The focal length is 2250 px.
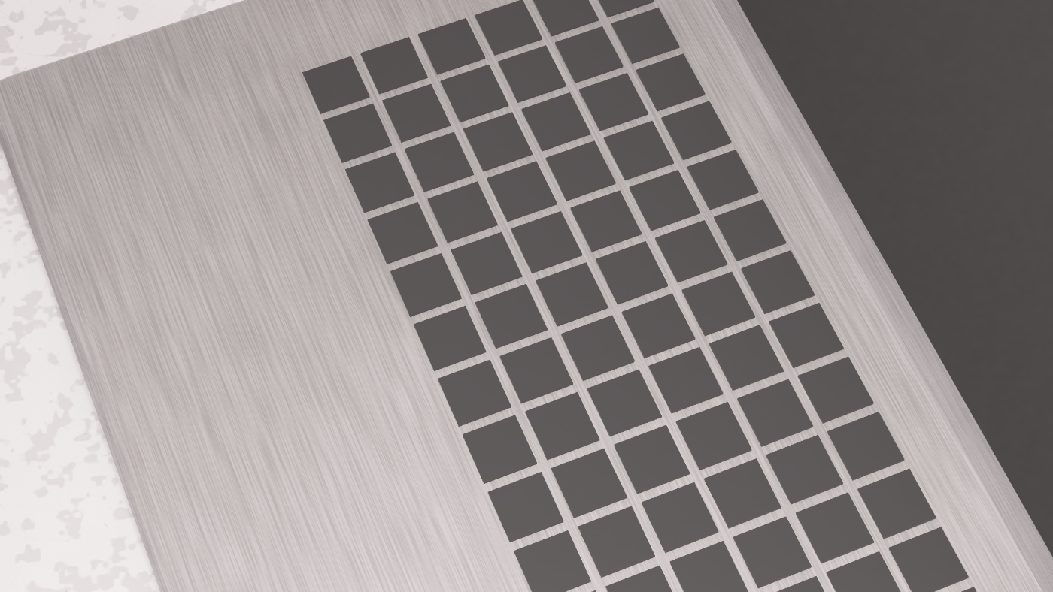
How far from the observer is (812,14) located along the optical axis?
2.189 feet

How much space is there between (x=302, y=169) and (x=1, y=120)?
3.68 inches

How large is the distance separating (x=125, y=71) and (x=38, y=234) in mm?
61

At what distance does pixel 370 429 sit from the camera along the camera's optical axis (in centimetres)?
63.3

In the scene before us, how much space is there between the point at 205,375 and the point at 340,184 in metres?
0.07

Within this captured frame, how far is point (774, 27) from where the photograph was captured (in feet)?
2.24

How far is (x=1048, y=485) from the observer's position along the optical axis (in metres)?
0.60

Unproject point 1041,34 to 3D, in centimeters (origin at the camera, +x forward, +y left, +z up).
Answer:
(59.5, -13.6, 6.9)

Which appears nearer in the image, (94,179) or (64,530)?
(64,530)

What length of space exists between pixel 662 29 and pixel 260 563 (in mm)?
211

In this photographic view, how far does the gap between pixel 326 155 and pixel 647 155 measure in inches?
3.80

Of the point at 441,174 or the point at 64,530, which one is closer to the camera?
the point at 64,530

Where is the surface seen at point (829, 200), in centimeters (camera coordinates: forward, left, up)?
(66.8, -9.0, 2.8)

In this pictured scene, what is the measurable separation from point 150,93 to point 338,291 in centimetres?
9.2

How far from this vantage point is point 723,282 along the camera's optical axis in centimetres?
65.5

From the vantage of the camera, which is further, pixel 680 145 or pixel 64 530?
pixel 680 145

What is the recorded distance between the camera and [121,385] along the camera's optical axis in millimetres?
639

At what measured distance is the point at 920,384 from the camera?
640 mm

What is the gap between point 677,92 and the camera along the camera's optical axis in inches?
27.07

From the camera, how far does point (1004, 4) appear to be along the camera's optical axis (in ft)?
1.99

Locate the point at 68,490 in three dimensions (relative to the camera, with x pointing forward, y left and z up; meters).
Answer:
(0.636, 0.129, -0.055)
